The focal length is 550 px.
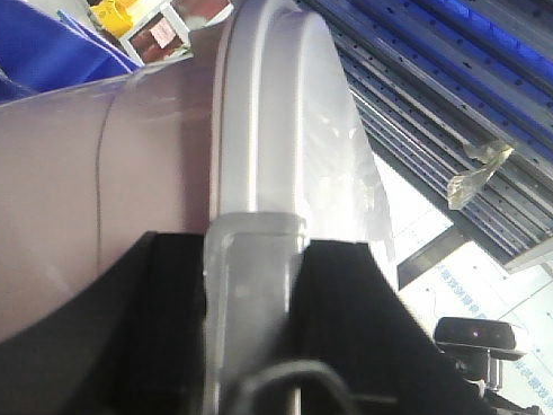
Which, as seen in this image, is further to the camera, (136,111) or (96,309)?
(136,111)

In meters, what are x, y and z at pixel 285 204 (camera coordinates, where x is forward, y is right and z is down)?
(0.106, 0.002, -0.001)

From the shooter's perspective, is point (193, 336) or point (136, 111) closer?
point (193, 336)

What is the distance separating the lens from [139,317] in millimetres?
85

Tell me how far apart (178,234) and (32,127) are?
65 millimetres

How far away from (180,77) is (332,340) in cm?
8.6

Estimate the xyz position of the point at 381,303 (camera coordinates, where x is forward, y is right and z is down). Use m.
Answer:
(0.091, 0.017, 0.015)

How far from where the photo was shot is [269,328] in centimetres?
10.0

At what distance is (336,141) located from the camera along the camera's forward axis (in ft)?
0.51

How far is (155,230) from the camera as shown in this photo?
0.12m

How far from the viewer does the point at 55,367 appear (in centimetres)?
6.7

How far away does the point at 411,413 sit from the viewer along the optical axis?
0.07m

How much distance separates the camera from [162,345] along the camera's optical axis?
8.0 cm

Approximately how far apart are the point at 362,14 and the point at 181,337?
726mm

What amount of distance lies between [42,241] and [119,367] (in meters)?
0.07

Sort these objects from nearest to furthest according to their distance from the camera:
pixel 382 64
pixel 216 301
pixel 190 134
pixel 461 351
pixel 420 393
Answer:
pixel 420 393
pixel 216 301
pixel 190 134
pixel 461 351
pixel 382 64

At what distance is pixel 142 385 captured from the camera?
7.4cm

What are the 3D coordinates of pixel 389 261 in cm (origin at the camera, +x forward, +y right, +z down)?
(21.1, 4.1, 1.9)

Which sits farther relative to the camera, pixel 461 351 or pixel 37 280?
pixel 461 351

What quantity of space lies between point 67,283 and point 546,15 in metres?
0.44

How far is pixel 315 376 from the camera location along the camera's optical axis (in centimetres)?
8.8

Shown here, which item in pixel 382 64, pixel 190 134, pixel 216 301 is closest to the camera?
pixel 216 301
